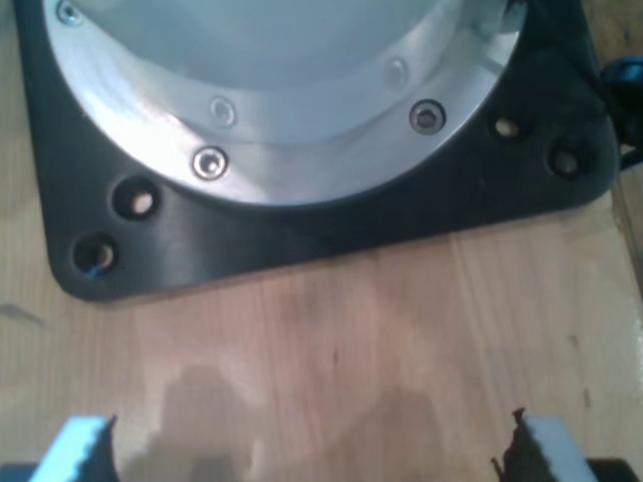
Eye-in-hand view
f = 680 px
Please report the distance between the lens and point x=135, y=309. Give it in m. 0.178m
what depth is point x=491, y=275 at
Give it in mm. 173mm
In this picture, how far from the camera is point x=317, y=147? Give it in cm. 14.0cm
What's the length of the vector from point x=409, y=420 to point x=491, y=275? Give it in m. 0.042m
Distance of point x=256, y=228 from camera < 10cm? nope
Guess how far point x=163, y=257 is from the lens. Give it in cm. 17.4cm
